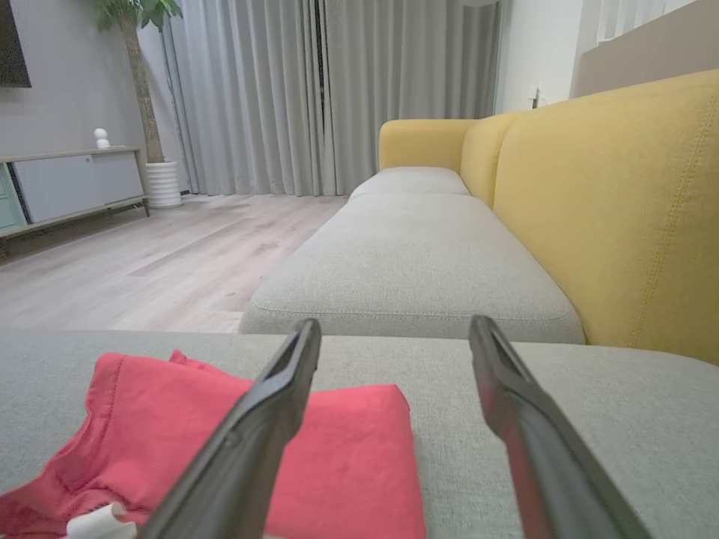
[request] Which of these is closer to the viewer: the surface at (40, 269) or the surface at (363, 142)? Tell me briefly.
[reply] The surface at (40, 269), by the look of it.
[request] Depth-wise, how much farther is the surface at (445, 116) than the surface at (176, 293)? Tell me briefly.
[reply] Around 1.83 m, I think.
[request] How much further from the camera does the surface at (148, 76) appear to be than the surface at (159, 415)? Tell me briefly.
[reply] 3.11 m.
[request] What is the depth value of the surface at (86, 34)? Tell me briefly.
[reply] 2.74 m, roughly.
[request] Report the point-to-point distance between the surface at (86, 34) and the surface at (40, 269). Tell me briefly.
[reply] Roughly 1.90 m.
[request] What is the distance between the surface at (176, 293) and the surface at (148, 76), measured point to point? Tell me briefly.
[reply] Close to 2.71 m.
